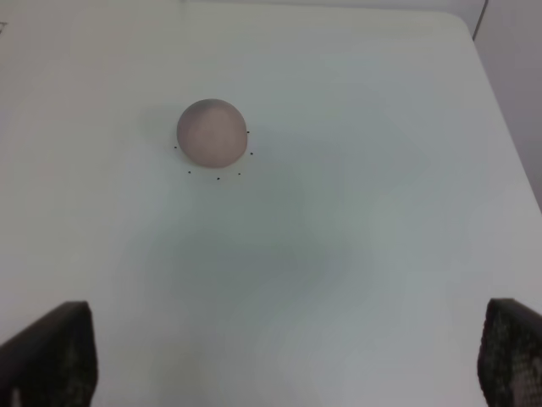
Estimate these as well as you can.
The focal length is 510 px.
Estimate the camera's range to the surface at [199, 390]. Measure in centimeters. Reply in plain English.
Seen from the camera, the surface at [199, 390] lies at a depth of 36.6 centimeters.

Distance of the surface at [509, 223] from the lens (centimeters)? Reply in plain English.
Along the camera's viewing axis, the surface at [509, 223] is 45.7 centimeters out.

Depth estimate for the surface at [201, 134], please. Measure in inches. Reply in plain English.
The surface at [201, 134] is at a depth of 18.0 inches.

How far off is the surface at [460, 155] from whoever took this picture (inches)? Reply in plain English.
The surface at [460, 155] has a depth from the camera of 20.1 inches.

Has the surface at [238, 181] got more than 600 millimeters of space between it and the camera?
No.

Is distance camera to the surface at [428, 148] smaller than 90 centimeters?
Yes.

